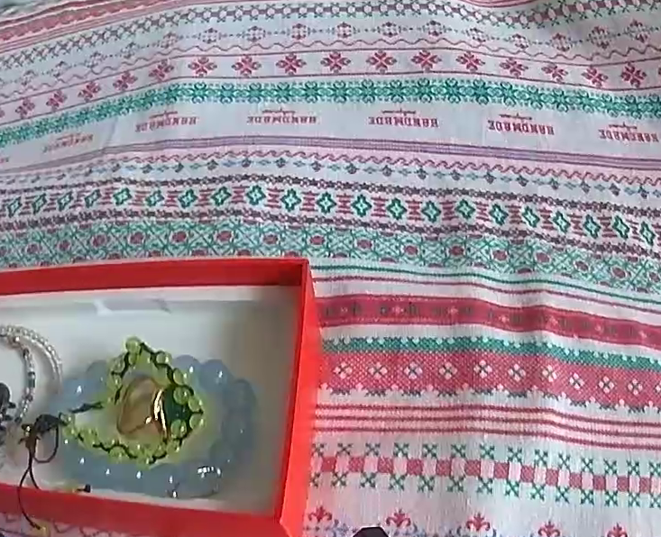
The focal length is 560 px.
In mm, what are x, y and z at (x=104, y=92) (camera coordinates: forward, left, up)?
(358, 150, 131)

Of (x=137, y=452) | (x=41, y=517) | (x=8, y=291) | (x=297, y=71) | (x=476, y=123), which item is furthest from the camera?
(x=297, y=71)

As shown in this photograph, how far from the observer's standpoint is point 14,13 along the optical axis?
50.7 centimetres

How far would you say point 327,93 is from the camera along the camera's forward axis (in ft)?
1.110

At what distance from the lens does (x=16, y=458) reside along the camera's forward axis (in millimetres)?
170

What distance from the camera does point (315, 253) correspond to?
0.851ft

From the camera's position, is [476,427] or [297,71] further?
[297,71]

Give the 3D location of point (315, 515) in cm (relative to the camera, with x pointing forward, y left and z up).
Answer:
(19.4, 0.3, -9.2)

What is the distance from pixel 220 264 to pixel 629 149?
0.850 ft

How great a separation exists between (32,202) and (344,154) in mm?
182

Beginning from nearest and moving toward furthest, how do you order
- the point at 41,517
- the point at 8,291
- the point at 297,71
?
the point at 41,517 < the point at 8,291 < the point at 297,71

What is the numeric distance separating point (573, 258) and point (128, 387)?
21.5 cm

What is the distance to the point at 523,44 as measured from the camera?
348 millimetres

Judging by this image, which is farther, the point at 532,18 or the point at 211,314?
the point at 532,18

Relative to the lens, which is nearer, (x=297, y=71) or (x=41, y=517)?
(x=41, y=517)

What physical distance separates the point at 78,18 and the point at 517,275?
0.383 m

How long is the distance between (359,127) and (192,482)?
22.9 centimetres

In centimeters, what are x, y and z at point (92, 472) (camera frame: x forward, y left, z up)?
(16.6, 8.0, -6.8)

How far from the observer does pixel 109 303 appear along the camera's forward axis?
0.211 metres

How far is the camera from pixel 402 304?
0.789 feet

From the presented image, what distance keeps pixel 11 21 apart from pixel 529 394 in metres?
0.504

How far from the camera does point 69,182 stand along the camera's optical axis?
0.304 m

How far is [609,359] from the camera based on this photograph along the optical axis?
0.222 metres
